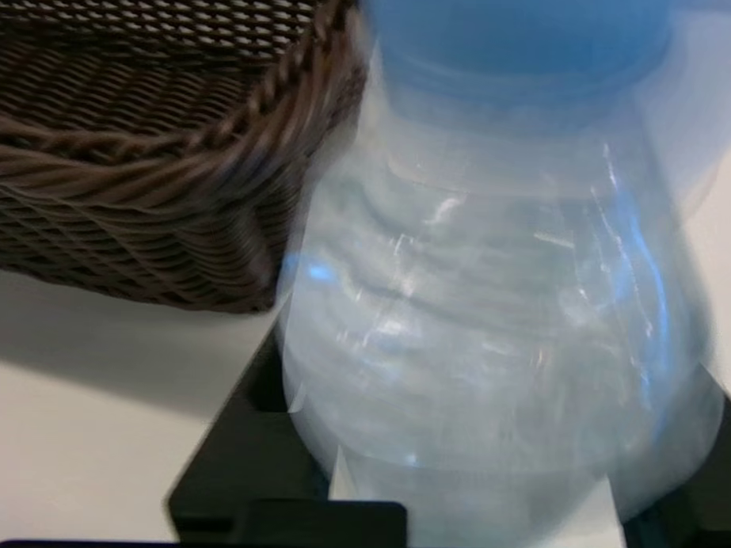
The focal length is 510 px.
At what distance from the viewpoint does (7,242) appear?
19.4 cm

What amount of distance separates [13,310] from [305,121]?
0.552 feet

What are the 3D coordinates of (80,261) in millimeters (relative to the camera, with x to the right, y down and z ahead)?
(-99, -4, 188)

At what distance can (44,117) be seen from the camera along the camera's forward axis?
297 mm

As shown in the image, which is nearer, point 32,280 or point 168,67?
point 32,280

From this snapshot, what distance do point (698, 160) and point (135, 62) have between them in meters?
0.33

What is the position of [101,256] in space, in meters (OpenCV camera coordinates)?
(-0.085, -0.006, 0.174)

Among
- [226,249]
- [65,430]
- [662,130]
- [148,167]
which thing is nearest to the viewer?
[148,167]

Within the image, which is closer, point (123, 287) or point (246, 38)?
point (123, 287)

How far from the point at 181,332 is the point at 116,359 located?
0.03 meters

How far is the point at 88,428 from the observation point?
0.617 feet

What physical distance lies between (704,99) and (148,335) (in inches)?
12.74

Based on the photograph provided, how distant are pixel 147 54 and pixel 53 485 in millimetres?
254

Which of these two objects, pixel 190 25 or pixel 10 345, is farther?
pixel 190 25

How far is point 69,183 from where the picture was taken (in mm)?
114

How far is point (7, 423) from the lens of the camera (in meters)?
0.19

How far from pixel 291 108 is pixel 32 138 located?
55 mm

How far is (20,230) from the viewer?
177 millimetres

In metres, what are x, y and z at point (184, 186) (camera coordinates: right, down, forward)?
(-0.038, -0.019, 0.112)

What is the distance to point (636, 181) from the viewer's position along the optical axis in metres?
0.25

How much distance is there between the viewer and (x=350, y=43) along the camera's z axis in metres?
0.14

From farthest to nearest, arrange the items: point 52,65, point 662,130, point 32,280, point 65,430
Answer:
1. point 52,65
2. point 662,130
3. point 32,280
4. point 65,430

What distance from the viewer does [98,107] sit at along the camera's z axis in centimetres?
30.3
